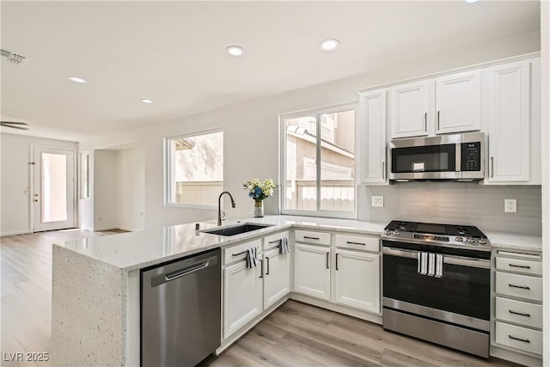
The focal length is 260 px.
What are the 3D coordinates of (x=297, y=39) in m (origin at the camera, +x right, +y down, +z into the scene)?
(0.21, -1.31, 2.39)

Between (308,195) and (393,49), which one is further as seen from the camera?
(308,195)

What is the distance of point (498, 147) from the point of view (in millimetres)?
2178

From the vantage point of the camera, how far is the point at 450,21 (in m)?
2.14

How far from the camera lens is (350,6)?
1.95 meters

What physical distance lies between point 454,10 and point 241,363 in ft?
10.3

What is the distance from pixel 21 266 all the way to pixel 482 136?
20.1 feet

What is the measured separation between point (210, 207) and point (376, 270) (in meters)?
3.12

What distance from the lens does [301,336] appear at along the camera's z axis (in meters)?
2.31

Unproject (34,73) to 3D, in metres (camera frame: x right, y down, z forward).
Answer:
(-2.77, -1.27, 3.01)

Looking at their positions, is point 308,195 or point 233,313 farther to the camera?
point 308,195

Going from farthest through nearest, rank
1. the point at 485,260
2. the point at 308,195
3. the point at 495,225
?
the point at 308,195
the point at 495,225
the point at 485,260

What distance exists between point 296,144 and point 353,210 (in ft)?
4.07

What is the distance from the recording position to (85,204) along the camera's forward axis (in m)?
7.26

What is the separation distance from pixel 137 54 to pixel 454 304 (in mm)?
3672

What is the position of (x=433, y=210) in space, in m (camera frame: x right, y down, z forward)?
(1.63, 0.27, 2.69)

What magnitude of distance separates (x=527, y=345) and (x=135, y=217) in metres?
7.38

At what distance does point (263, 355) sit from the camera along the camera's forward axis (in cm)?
205

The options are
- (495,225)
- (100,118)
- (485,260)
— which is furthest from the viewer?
(100,118)

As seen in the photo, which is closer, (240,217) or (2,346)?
(2,346)

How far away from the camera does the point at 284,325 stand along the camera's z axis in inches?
97.6

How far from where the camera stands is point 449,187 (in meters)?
2.60

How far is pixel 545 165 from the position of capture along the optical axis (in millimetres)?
491
